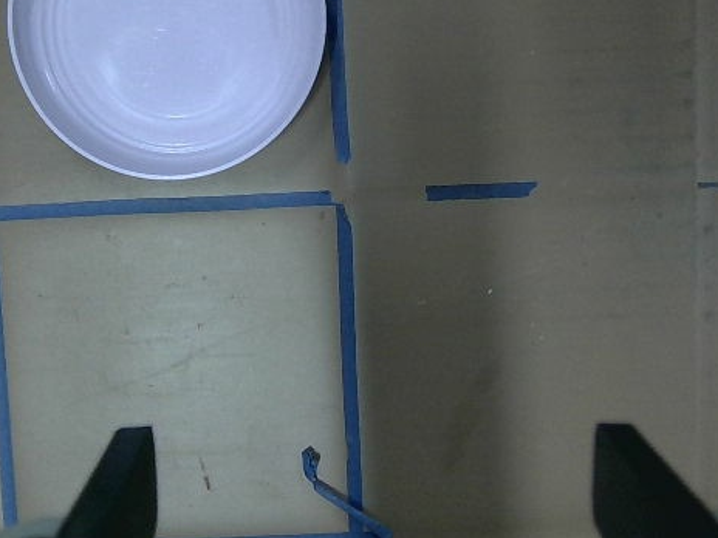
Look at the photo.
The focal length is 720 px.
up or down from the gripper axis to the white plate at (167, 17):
up
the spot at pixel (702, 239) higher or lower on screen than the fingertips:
higher
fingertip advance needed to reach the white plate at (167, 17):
32.3 cm
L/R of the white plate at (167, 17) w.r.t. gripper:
left
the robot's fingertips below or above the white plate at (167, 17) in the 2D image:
below
